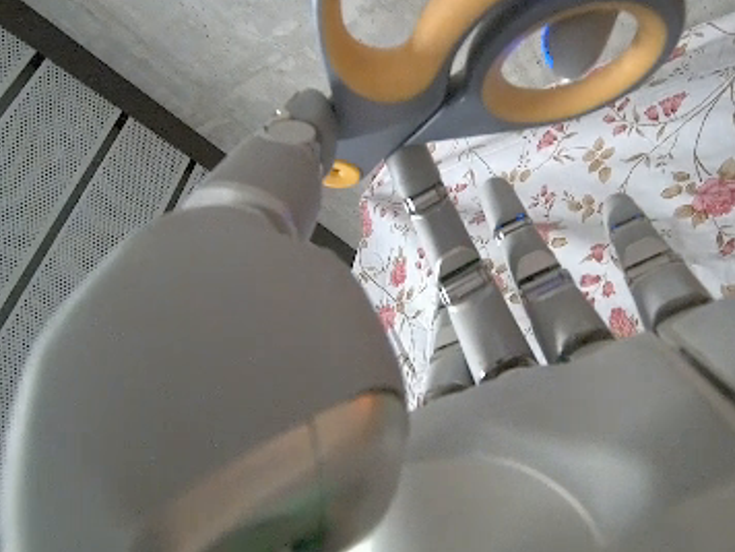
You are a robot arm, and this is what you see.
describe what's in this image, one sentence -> A grey robotic hand is seen from its wrist, with grey and orange scissors at its fingertips and a white floral cloth behind.
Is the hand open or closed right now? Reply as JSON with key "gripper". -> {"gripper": "open"}
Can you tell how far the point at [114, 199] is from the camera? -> 1.299 meters
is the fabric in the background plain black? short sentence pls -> No, it's white with a floral pattern.
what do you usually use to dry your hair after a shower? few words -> A towel or hair dryer
